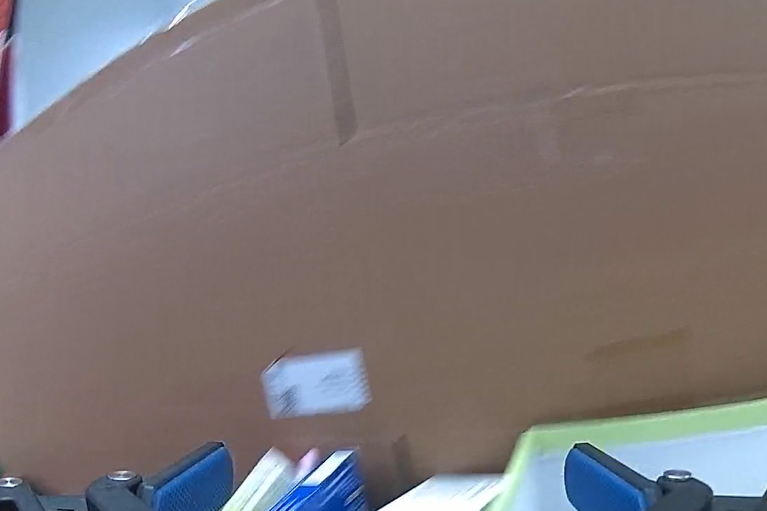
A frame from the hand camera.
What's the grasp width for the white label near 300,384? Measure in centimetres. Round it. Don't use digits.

Five centimetres

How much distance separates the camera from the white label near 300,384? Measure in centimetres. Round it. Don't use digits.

Thirty-nine centimetres

